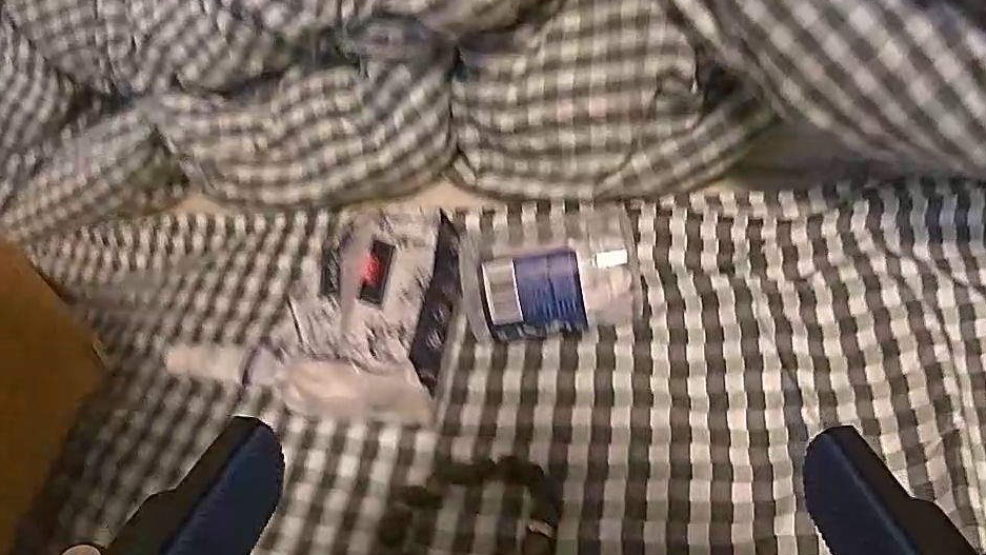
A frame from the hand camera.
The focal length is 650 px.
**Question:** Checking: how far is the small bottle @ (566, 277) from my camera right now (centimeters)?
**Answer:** 31.7 cm

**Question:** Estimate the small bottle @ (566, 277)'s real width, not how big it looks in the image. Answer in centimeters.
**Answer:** 5.6 cm

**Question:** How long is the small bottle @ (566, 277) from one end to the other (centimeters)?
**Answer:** 8.7 cm

